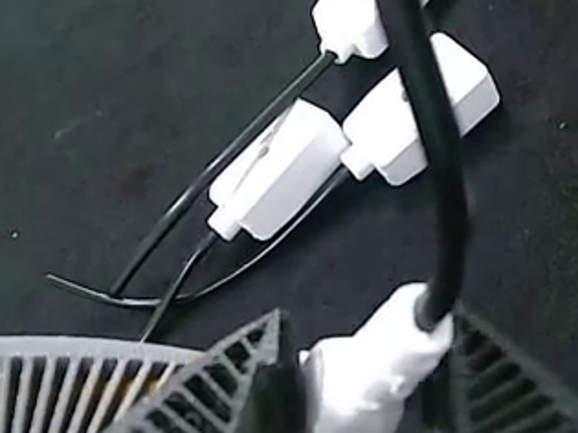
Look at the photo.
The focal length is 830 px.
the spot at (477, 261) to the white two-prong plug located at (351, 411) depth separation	14.8 centimetres
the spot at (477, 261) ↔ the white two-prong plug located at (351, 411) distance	15.7 centimetres
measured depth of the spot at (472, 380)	10.7 centimetres
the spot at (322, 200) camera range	28.8 centimetres
